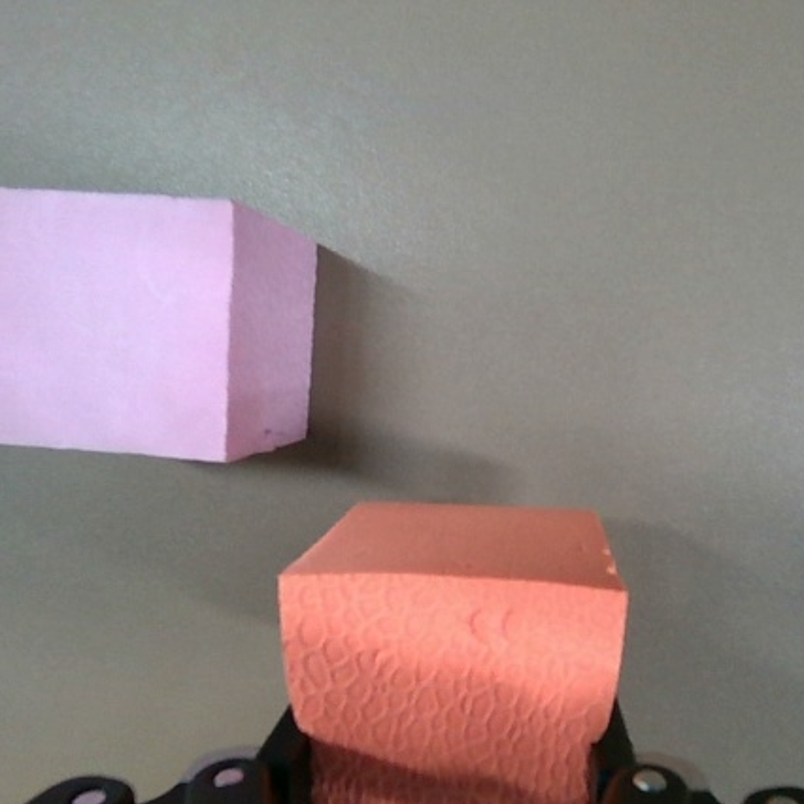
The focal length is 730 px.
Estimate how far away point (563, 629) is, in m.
0.121
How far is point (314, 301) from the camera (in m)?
0.222
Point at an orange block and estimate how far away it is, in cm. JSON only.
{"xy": [457, 710], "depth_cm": 12.5}
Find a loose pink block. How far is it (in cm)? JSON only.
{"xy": [140, 321], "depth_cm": 16.6}
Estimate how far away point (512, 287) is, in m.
0.219
